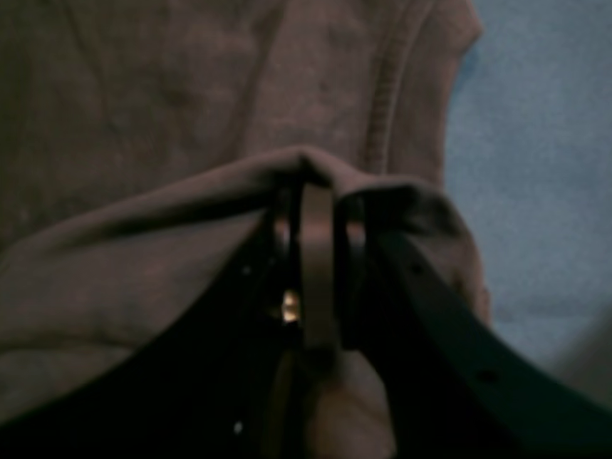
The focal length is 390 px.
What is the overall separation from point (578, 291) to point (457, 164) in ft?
0.200

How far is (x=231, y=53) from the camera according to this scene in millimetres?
159

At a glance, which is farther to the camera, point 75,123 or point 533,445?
point 75,123

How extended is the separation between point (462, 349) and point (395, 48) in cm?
11.6

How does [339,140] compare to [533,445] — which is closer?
[533,445]

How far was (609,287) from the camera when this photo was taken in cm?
12.9

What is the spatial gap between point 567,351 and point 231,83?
0.529ft

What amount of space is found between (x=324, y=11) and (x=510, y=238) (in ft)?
0.357

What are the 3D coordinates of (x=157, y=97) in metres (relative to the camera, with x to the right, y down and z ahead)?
(-0.060, -0.054, 0.163)

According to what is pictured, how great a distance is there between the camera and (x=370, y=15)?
0.469ft

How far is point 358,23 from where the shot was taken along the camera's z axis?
14.5 cm

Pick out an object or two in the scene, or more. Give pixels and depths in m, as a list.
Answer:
- T-shirt (158,80): 0.163 m

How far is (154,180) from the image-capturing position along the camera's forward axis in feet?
0.499

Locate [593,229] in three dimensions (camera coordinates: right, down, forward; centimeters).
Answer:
(9.9, 0.0, 12.9)

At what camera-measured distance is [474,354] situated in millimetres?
59

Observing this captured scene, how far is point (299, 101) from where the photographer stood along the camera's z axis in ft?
0.486

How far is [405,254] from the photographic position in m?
0.087
